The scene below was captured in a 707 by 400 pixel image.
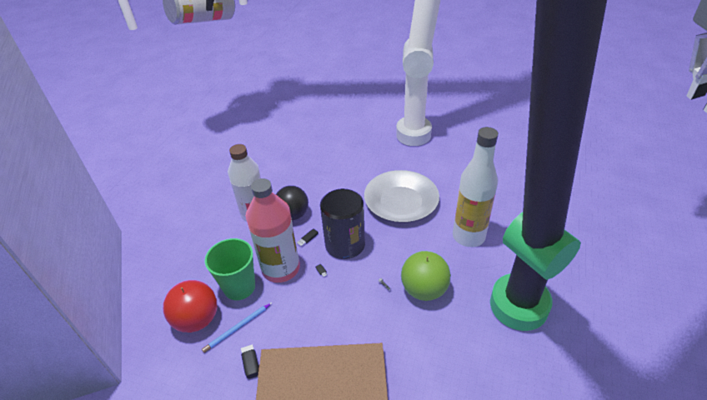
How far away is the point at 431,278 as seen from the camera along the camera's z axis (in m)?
0.74

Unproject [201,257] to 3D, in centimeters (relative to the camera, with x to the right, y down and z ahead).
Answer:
(-27.6, 10.5, 87.3)

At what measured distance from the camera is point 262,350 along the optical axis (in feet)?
2.33

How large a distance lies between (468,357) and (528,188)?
0.29 m

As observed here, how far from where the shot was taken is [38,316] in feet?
1.86

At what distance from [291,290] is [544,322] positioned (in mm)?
406

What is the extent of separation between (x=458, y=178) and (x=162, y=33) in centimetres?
111.9

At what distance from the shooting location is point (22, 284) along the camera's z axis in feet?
1.74

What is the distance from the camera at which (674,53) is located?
1328 millimetres

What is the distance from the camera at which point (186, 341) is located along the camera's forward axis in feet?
2.47

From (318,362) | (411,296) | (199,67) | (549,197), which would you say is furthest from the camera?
(199,67)

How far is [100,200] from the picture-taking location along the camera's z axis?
33.40 inches

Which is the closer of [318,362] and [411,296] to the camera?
[318,362]

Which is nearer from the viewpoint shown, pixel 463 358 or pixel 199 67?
pixel 463 358

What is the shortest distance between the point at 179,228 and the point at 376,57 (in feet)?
2.50

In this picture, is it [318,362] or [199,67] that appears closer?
[318,362]

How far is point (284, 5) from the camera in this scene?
1678mm

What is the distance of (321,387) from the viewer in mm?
666

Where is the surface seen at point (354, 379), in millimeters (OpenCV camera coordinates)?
(2, 251, 673)

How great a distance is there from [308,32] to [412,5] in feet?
1.26

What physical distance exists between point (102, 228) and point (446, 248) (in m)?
0.59

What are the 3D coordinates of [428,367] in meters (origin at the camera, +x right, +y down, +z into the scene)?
(0.111, 0.245, 0.706)

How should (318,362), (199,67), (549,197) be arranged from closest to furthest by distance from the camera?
(549,197)
(318,362)
(199,67)
